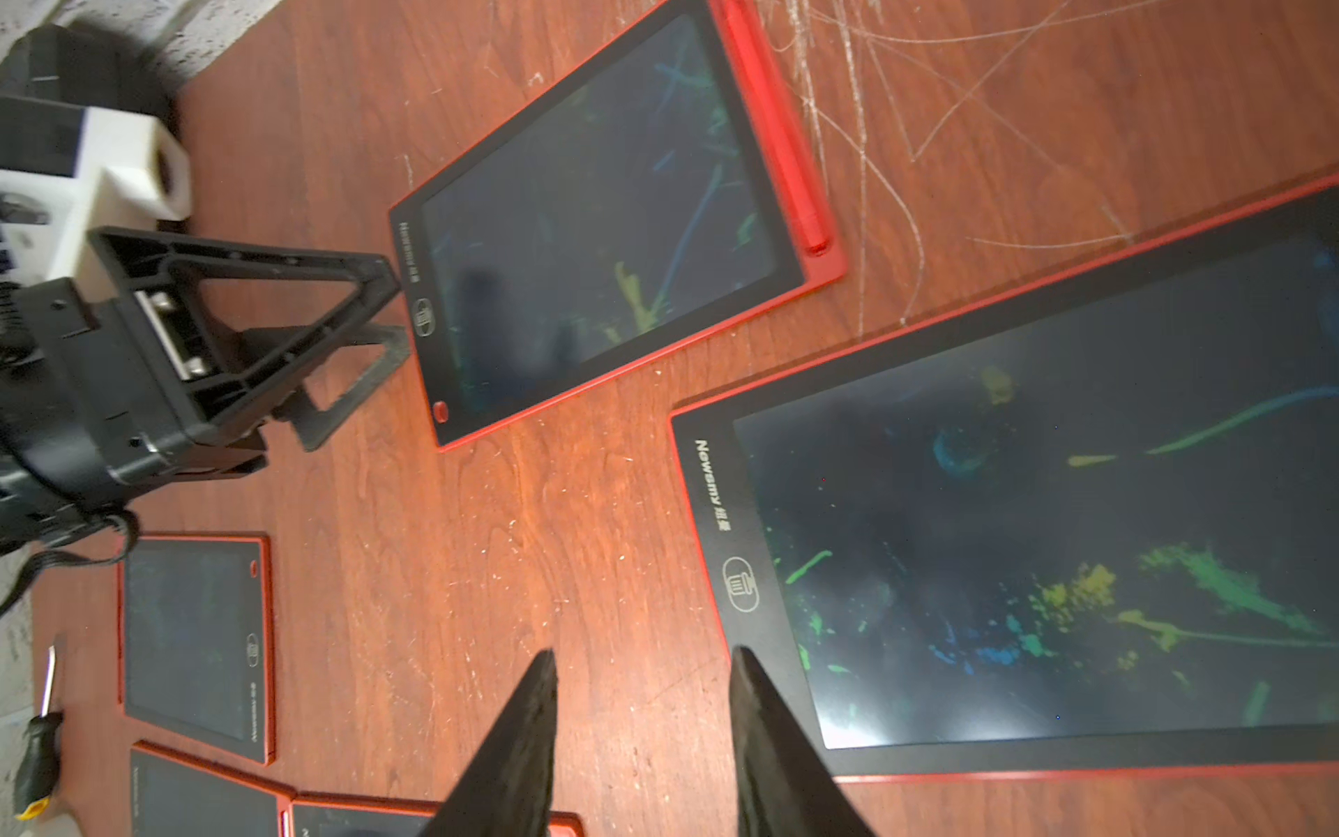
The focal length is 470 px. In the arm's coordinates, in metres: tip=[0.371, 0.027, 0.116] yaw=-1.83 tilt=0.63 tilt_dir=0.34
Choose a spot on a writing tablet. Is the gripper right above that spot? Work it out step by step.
Writing tablet: pixel (1015, 518)
Going straight down, the gripper lands at: (749, 562)
Offset right in the picture: about 0.088 m
Offset up in the picture: about 0.022 m
Picture right, in the arm's axes = (cos(yaw), sin(yaw)) = (cos(-1.83), sin(-1.83)) = (-0.256, -0.967)
Picture up, in the arm's axes = (-sin(yaw), cos(yaw)) = (0.967, -0.256)
Move = offset right * picture right + offset up * picture up = 0.088 * (-0.256, -0.967) + 0.022 * (0.967, -0.256) = (-0.001, -0.091) m
Target = tip + move = (0.371, 0.027) + (-0.001, -0.091) = (0.370, -0.064) m
Distance to move = sqrt((-0.001)^2 + (-0.091)^2) = 0.091 m
Lined up (within 0.02 m)? 0.091 >= 0.02, so no
